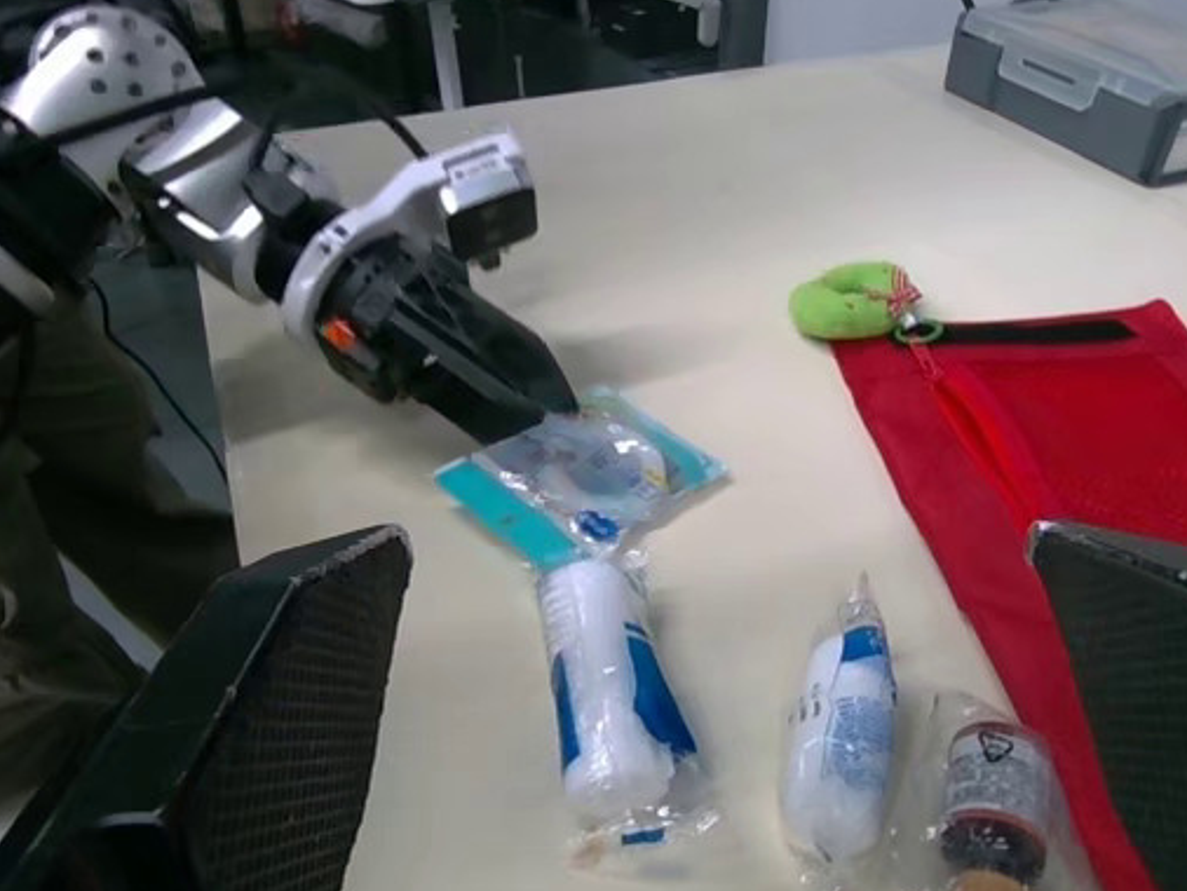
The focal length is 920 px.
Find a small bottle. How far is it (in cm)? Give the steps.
Location: (998, 812)
Opposite edges: (940, 839), (1043, 844)
Size in the image = sqrt((1043 - 940)**2 + (844 - 839)**2) = 103 px
True size ~ 2.8 cm
Distance = focal length * true size / size in the image = 920 * 2.8 / 103 = 25.0 cm
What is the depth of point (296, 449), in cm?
40.6
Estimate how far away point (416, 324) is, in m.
0.360
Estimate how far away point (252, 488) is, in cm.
38.6
